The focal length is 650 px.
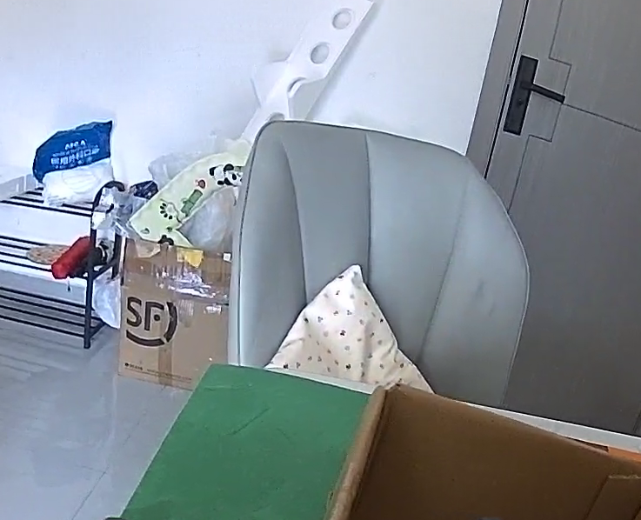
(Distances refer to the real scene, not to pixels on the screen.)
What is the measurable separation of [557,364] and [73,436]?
58.27 inches

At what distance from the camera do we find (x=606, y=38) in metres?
1.69

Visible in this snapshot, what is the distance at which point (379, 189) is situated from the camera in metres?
0.93

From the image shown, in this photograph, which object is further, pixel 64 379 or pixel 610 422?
pixel 610 422

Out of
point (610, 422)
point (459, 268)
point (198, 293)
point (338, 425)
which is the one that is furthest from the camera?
point (610, 422)

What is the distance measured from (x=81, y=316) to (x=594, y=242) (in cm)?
160.9

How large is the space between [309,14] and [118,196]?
29.23 inches

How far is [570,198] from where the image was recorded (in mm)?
1837

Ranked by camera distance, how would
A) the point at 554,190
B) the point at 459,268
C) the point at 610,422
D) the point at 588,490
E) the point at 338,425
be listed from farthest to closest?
the point at 610,422
the point at 554,190
the point at 459,268
the point at 338,425
the point at 588,490

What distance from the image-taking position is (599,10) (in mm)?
1674

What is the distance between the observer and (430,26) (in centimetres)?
175.2

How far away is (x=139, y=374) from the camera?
1768 millimetres

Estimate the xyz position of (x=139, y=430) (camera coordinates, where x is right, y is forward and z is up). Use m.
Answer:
(-0.468, 1.586, -0.431)

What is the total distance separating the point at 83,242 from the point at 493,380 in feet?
4.44

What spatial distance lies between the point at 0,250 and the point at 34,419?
767 millimetres

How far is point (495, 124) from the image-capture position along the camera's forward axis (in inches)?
71.05

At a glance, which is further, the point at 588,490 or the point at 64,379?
the point at 64,379

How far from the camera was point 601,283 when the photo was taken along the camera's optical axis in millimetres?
1897

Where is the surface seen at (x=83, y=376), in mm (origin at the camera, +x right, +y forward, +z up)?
(-687, 1769, -322)

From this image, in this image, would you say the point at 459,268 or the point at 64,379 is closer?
the point at 459,268

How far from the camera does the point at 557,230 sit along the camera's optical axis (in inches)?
73.51

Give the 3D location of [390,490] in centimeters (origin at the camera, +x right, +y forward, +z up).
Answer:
(3.6, 31.3, -11.6)

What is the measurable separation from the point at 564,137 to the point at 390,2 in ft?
2.06
